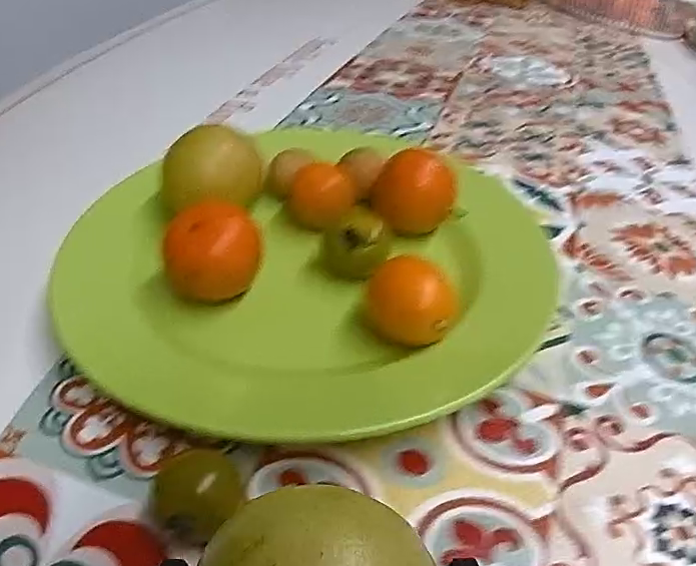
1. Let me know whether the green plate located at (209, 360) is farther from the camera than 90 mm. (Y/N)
Y
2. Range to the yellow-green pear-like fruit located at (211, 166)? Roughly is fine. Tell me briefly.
269 mm or so.
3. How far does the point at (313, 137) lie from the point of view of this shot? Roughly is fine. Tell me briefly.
It's roughly 342 mm from the lens.
